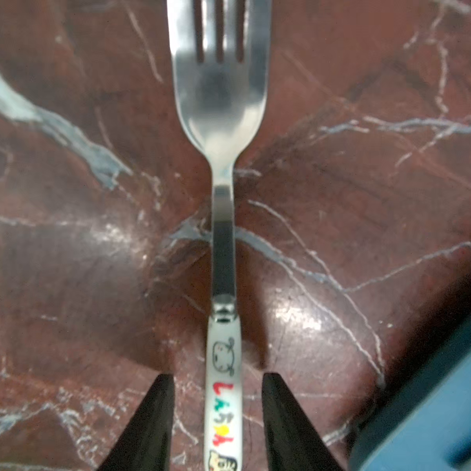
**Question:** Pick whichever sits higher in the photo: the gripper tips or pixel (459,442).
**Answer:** the gripper tips

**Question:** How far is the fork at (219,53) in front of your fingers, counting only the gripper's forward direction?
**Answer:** 13 mm

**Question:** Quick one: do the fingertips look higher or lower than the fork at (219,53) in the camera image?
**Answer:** lower

